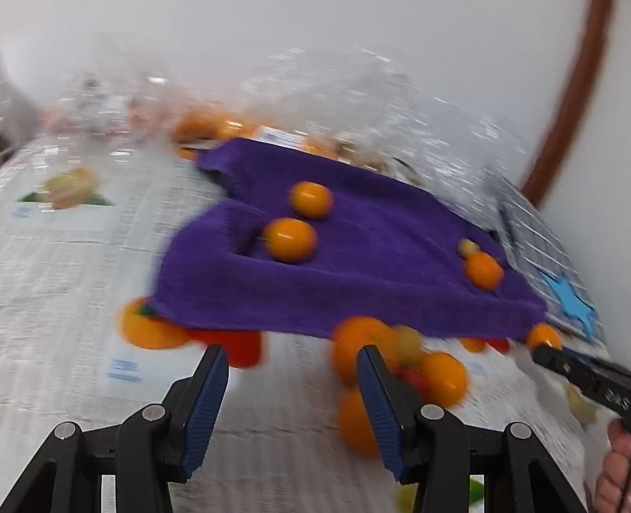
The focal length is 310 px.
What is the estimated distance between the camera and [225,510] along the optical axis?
3.58 inches

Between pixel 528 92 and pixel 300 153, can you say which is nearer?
pixel 300 153

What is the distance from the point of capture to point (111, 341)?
13.0 cm

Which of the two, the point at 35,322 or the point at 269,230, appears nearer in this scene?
the point at 35,322

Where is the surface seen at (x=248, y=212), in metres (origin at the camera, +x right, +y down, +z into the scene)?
(-0.046, -0.031, 0.214)

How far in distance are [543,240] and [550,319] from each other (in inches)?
8.97

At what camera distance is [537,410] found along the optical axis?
0.20 m

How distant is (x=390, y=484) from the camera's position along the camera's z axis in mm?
123

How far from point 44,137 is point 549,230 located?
0.80 metres

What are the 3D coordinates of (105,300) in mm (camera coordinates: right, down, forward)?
(-118, 24, 147)

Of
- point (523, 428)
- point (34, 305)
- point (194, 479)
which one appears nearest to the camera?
point (523, 428)

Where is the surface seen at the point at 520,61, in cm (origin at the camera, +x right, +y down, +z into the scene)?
(45.3, -42.5, 47.2)

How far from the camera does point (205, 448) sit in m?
0.07

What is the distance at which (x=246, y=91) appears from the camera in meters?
0.38

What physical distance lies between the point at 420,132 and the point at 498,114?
0.30 metres

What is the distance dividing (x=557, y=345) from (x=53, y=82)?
0.74 metres

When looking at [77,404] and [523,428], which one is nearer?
[523,428]

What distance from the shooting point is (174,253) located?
161mm

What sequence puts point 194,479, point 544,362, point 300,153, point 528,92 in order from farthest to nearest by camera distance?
point 528,92 > point 300,153 > point 544,362 > point 194,479

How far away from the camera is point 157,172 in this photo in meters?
0.27

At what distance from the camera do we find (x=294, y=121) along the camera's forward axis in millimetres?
411

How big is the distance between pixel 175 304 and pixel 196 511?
10.5cm

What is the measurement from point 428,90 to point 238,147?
0.40 metres
